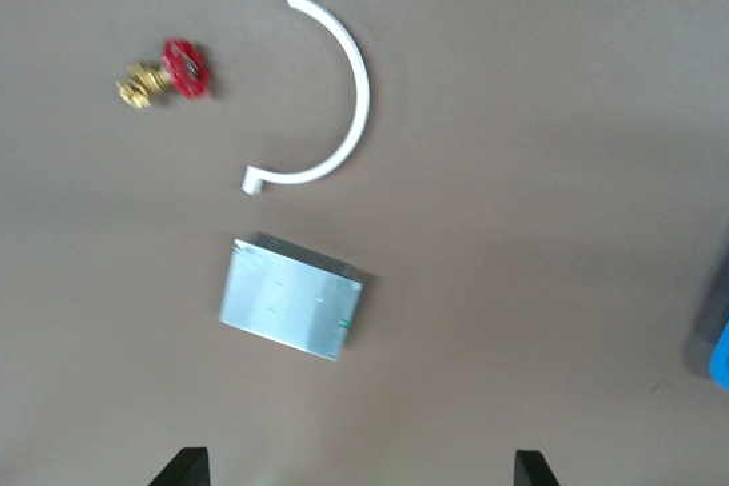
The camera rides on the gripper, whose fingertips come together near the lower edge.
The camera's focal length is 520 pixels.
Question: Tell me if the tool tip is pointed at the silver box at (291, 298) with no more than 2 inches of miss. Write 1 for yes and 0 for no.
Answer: 0

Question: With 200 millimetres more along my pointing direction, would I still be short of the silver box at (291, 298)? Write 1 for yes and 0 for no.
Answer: 1

